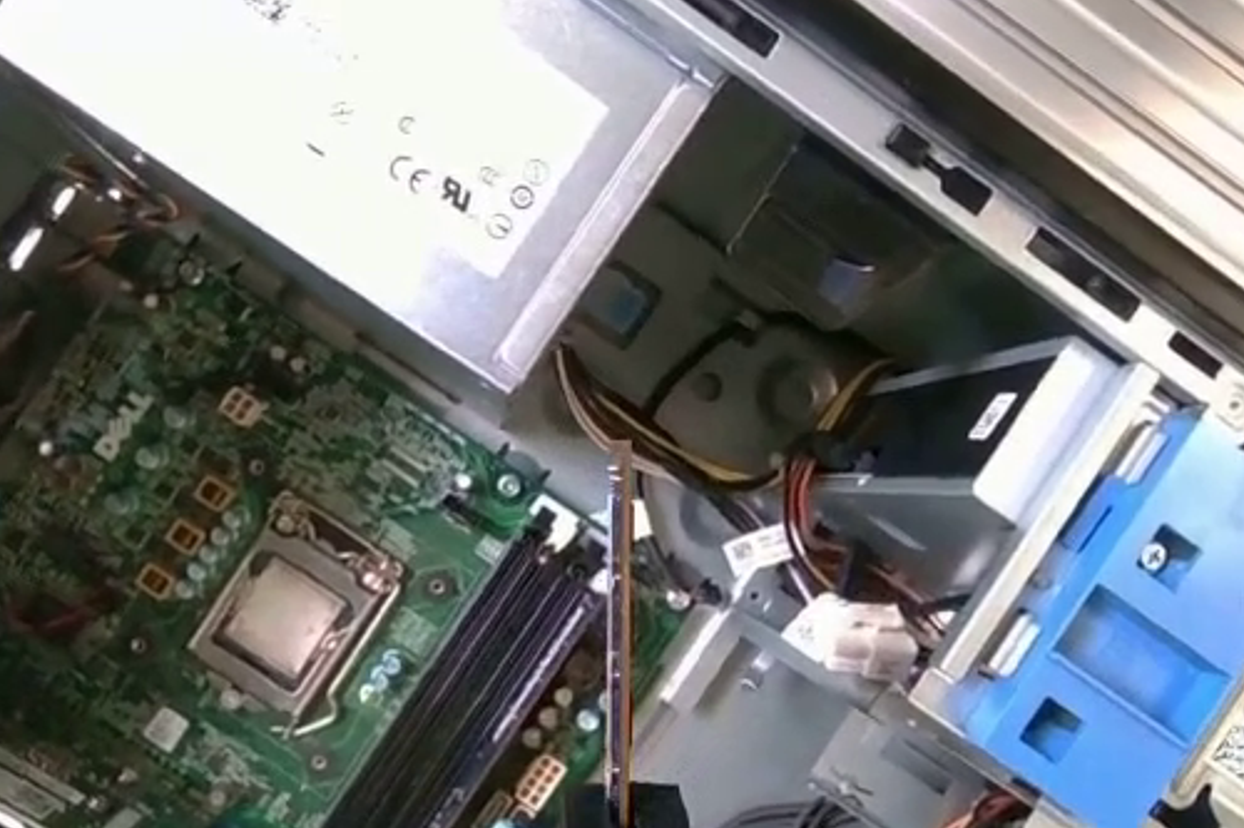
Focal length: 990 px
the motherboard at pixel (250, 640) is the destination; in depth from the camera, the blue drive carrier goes farther
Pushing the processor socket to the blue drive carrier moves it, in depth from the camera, closer
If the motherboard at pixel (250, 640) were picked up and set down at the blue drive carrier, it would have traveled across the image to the right.
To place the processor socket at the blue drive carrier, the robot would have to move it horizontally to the right in the image.
